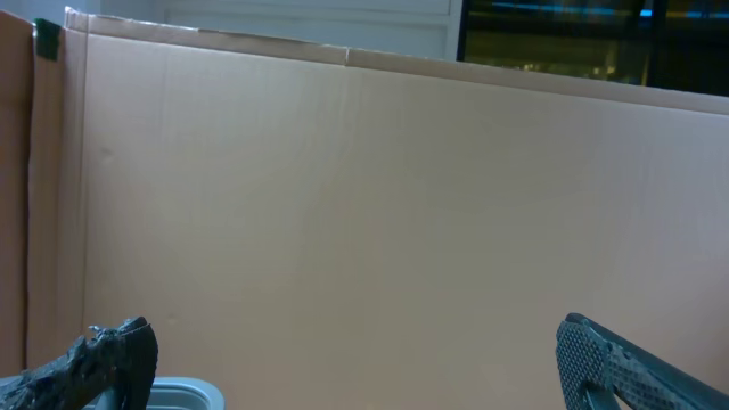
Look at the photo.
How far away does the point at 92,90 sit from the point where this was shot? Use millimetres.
About 685 mm
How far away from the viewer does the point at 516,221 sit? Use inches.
About 27.6 in
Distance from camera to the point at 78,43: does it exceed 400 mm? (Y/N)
Y
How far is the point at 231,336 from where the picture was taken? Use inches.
About 28.4 in
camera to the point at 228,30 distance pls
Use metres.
About 2.173 m
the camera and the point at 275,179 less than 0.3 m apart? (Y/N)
N
